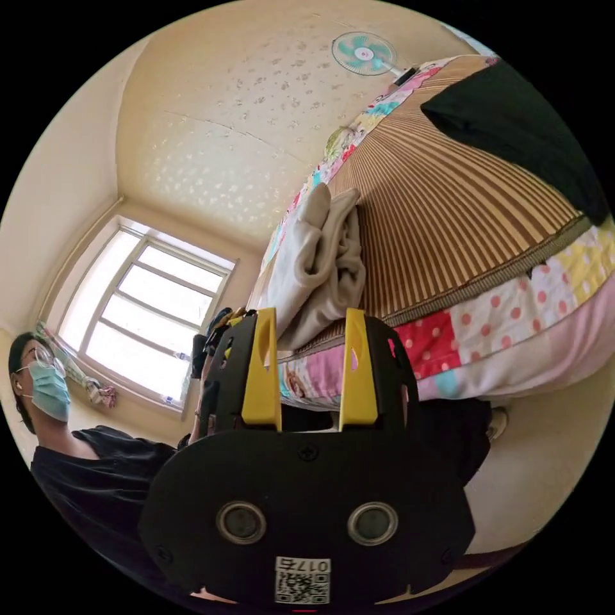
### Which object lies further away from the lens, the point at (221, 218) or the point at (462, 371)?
point at (221, 218)

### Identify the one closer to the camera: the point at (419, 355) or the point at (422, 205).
point at (419, 355)

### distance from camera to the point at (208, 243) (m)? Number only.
2.10

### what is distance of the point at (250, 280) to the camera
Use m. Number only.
2.20

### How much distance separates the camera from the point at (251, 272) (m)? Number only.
2.24

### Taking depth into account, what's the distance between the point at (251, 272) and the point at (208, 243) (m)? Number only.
0.74

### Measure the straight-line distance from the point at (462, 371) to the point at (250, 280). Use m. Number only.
2.31

